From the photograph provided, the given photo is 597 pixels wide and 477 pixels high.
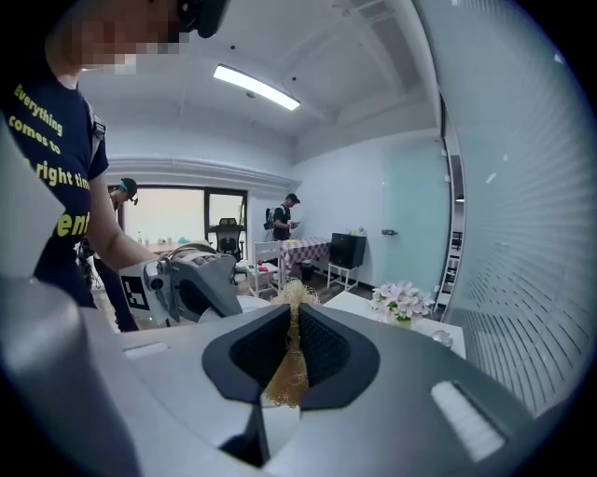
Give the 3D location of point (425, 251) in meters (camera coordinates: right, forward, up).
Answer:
(1.689, 1.474, -0.211)

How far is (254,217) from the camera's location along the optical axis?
10.094 feet

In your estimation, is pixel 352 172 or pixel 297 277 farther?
pixel 297 277

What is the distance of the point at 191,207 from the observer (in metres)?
2.396

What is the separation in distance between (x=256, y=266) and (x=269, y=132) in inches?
122.82

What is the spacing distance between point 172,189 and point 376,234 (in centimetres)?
374.3

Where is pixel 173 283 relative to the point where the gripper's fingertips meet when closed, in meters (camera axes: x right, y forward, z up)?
(-0.162, 0.042, -0.013)

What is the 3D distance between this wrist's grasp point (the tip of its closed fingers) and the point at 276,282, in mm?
2306

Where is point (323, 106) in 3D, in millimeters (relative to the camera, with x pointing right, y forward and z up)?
(493, 2163, 2532)

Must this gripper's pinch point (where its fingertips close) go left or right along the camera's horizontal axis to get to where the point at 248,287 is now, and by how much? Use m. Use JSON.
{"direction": "left", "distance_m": 0.819}

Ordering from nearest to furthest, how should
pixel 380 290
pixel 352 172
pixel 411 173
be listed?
pixel 380 290
pixel 411 173
pixel 352 172

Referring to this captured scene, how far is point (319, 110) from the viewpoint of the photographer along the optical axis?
2.130 meters

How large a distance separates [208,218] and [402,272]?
362.1cm

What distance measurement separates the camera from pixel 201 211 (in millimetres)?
2530

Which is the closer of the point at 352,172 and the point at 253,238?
the point at 352,172

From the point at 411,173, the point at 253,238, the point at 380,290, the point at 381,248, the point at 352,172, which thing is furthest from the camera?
the point at 253,238

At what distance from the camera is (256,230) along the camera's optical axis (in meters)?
3.132

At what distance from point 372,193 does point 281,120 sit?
8.417ft

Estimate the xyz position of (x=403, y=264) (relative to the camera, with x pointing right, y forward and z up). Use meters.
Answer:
(1.507, 1.714, -0.415)

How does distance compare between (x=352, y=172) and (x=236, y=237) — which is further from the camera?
(x=236, y=237)

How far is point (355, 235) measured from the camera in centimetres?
212.2

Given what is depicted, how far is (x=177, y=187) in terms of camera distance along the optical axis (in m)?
2.161

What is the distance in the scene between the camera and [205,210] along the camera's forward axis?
257.8 cm

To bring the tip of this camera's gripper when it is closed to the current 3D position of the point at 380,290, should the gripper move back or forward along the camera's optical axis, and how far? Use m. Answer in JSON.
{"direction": "forward", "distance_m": 0.333}

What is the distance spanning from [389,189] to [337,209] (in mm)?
972

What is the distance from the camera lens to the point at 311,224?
304.7 centimetres

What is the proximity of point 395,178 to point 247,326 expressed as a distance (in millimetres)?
2350
